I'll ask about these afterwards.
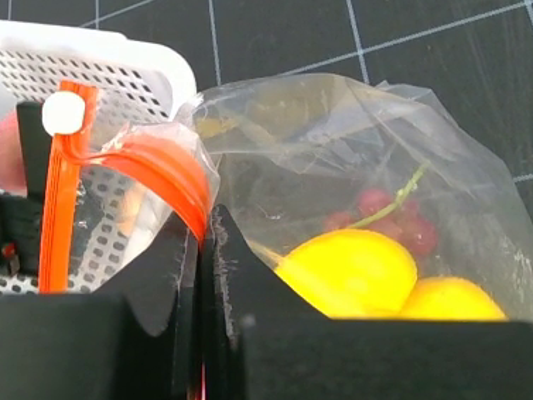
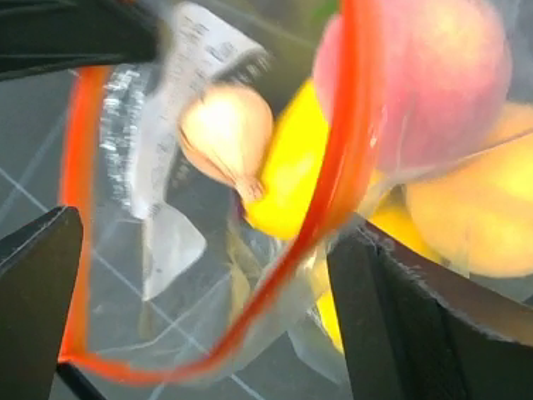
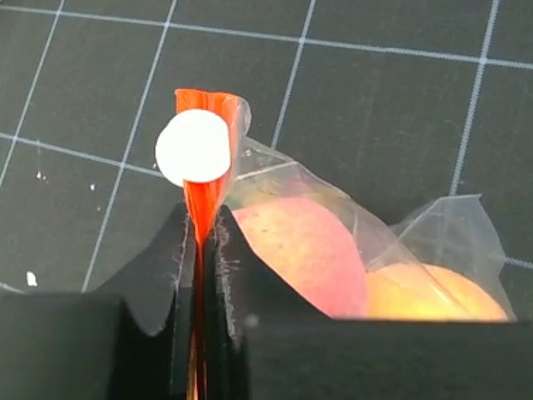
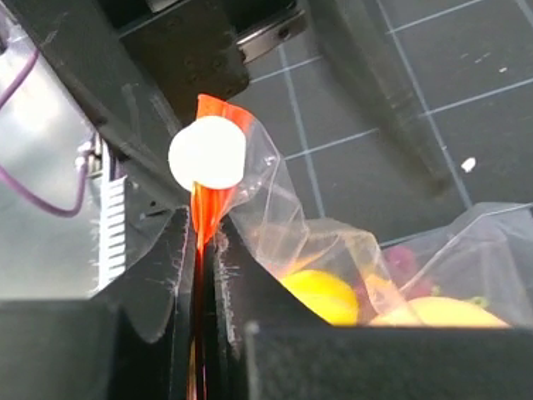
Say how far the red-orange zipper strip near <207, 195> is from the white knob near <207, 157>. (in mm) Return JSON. {"value_mm": 8}
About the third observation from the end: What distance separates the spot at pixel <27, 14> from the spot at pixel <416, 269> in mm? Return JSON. {"value_mm": 148}
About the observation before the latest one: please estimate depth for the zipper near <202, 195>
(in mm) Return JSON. {"value_mm": 118}
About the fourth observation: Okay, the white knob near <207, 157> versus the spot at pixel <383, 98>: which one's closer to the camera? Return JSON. {"value": "white knob near <207, 157>"}
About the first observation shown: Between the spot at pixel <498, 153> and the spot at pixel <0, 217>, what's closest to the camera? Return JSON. {"value": "spot at pixel <0, 217>"}
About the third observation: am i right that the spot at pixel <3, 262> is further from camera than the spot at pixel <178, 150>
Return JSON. {"value": true}
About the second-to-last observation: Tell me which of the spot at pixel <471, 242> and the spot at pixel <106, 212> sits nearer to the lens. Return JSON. {"value": "spot at pixel <471, 242>"}
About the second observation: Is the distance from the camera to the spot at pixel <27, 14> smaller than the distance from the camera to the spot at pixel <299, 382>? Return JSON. {"value": true}
